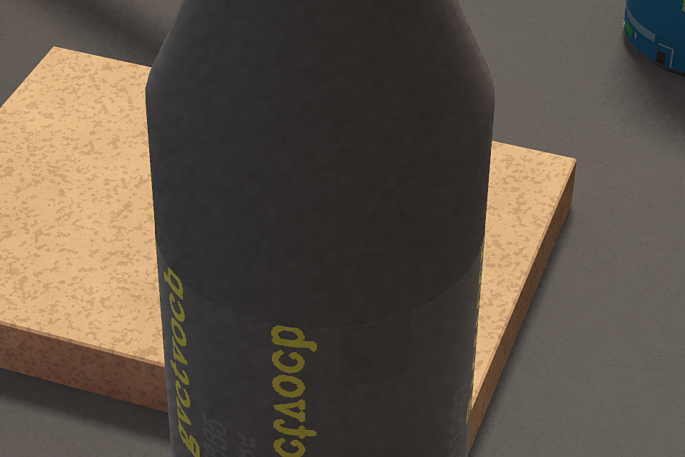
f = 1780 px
What distance is pixel column 656, row 18 from the camera at?
[1] 1163 mm [2] 707 mm

2

What is the true 3D distance from pixel column 476, row 398 to pixel column 149, row 182?
[1] 152 mm [2] 238 mm

1

camera to pixel column 142, row 114 distance pls
[1] 2819 mm [2] 658 mm [3] 1362 mm

2

